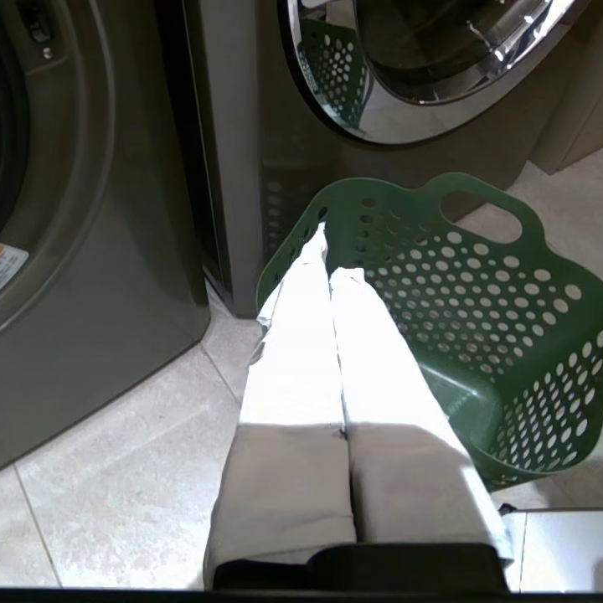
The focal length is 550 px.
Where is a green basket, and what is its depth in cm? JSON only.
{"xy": [506, 312], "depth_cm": 73.2}
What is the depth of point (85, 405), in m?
0.802
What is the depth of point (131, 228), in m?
0.609
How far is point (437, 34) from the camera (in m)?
0.619
